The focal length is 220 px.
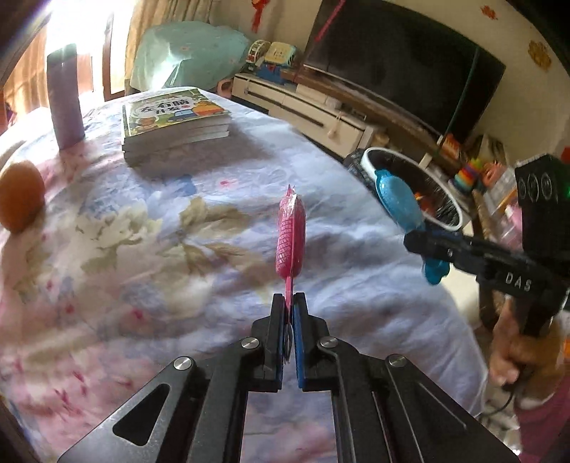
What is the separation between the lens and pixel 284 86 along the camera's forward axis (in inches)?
46.53

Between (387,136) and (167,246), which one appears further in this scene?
(387,136)

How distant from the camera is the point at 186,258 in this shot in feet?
0.54

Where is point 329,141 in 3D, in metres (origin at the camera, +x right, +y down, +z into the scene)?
(0.255, -0.592, 1.183)

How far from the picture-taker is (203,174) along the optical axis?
23.2 centimetres

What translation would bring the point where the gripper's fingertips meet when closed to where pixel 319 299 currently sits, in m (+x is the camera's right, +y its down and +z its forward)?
(0.027, 0.011, 0.043)

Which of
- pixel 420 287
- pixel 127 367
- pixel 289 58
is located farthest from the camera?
pixel 289 58

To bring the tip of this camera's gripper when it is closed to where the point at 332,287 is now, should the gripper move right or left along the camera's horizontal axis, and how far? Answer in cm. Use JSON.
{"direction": "right", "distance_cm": 4.0}

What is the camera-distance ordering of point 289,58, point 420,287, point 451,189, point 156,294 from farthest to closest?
point 289,58 > point 451,189 > point 420,287 > point 156,294

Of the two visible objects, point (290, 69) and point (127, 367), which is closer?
point (127, 367)

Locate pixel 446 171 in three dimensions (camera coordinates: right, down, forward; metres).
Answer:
(0.899, -0.398, 0.948)

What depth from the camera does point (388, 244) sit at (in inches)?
9.02

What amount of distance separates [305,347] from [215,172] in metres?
0.22

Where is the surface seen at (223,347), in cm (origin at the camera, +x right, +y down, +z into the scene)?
(-4.3, 7.1, 13.4)

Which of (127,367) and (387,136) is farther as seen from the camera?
(387,136)

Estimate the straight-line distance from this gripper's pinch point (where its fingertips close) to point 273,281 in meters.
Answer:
0.04

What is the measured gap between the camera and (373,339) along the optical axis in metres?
0.16

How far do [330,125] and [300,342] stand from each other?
1.28 meters

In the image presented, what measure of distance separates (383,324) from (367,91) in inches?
54.62

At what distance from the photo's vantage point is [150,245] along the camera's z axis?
0.526 feet

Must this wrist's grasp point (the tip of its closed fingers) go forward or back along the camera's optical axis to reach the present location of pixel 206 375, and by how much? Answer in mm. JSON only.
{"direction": "back", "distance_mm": 67}

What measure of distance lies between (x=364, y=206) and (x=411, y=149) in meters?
1.15

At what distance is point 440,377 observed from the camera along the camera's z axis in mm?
143

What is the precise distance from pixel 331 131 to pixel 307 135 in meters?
0.17

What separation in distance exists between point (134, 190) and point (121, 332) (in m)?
0.15

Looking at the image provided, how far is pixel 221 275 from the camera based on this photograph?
6.46 inches

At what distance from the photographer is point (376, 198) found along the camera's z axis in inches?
10.78
